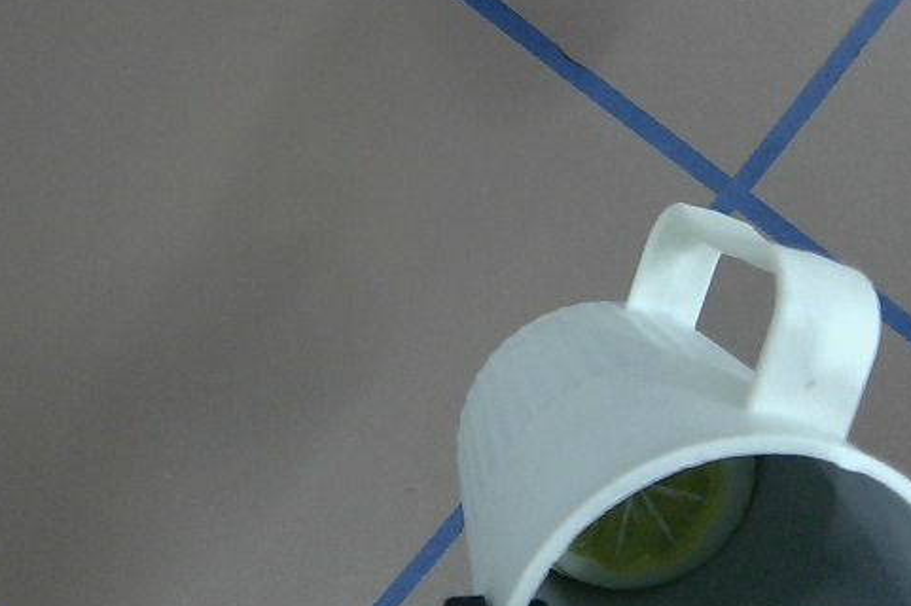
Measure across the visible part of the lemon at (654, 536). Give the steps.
Real size: about 4.9 cm
Endpoints: (578, 578), (752, 482)
Size in the image = sqrt((752 - 578)^2 + (578 - 482)^2) = 199 px
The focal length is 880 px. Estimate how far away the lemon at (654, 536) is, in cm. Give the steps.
Depth = focal length * real size / size in the image = 880 * 4.9 / 199 = 21.7 cm
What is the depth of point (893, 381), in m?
0.401
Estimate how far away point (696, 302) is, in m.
0.243
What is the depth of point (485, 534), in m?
0.173
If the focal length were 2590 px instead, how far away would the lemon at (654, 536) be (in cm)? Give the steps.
Depth = focal length * real size / size in the image = 2590 * 4.9 / 199 = 63.8 cm
